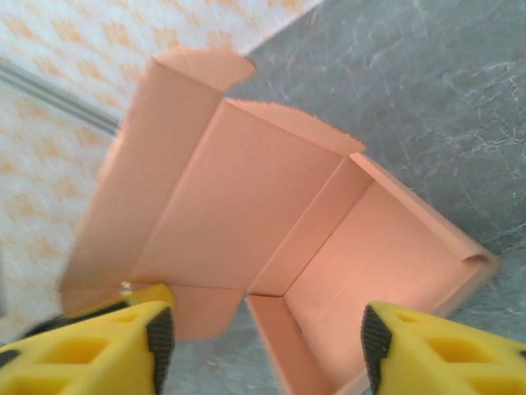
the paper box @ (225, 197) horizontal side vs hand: left
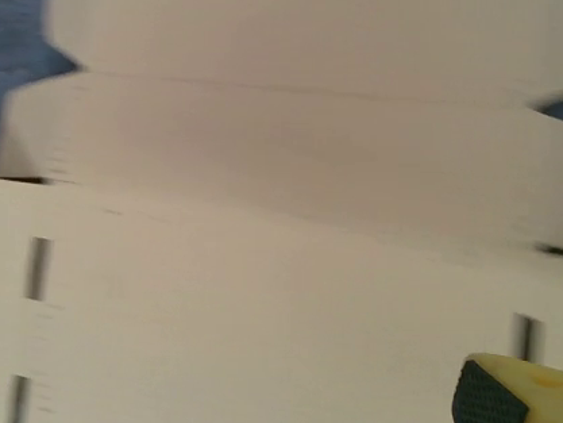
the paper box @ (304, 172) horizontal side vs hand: right
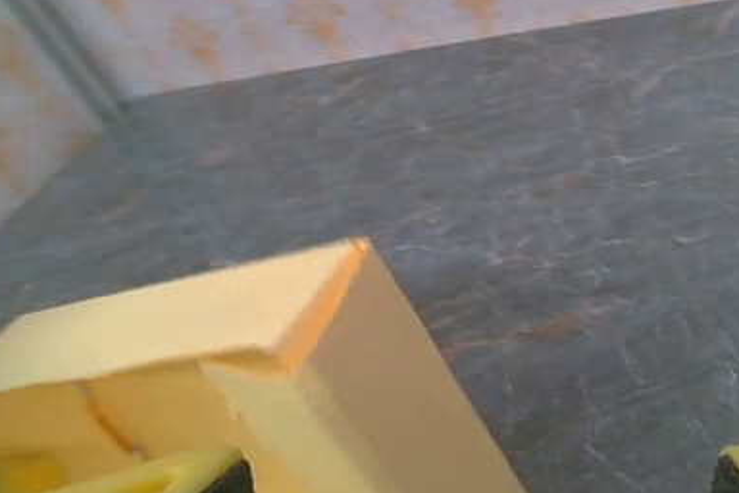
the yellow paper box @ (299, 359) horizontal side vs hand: left
